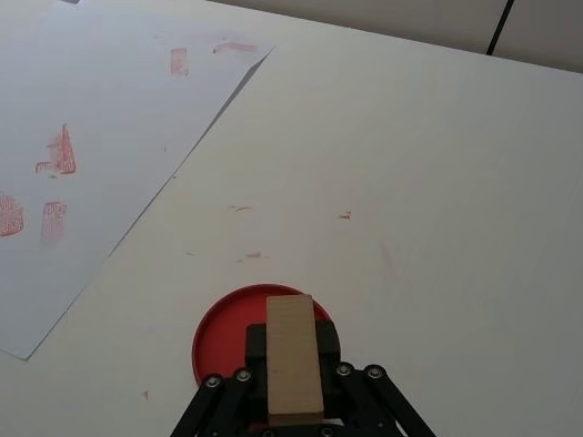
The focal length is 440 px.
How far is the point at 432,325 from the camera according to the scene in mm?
212

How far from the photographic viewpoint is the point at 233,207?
0.832ft

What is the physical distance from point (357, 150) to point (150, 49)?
0.633ft

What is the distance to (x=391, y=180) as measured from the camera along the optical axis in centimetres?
27.5

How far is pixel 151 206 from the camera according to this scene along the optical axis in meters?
0.251

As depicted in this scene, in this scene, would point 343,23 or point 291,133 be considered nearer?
point 291,133

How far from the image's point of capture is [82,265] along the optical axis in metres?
0.223

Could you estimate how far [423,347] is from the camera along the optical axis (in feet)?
0.670

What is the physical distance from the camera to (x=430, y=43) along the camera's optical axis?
40.6 cm

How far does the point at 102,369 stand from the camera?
0.189 meters

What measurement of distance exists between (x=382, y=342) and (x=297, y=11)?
0.333 m

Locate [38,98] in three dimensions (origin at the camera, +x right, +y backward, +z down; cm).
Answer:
(-18.1, -30.6, -8.6)

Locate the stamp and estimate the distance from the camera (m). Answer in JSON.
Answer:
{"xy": [291, 339], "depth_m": 0.151}

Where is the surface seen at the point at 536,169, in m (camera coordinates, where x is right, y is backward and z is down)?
(0.162, -0.289, -0.033)

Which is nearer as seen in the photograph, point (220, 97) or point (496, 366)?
point (496, 366)

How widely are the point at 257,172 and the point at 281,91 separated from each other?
86 mm

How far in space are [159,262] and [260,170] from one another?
0.087 metres

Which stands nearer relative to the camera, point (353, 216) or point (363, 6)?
point (353, 216)
